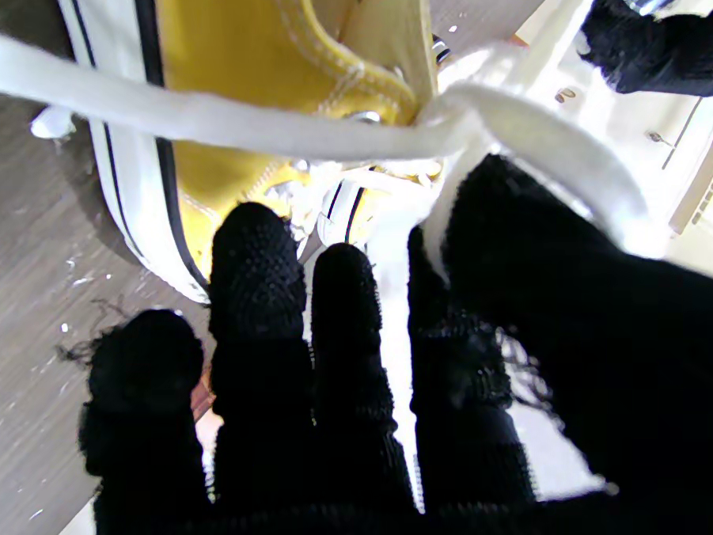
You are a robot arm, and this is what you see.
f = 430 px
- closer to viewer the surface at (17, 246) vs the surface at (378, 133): the surface at (378, 133)
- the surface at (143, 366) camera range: 8.0 cm
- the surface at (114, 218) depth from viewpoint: 14.7 cm
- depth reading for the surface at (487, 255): 7.1 cm
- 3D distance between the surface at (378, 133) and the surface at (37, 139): 9.1 cm
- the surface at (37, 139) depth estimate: 10.8 cm
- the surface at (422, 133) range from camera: 9.2 cm
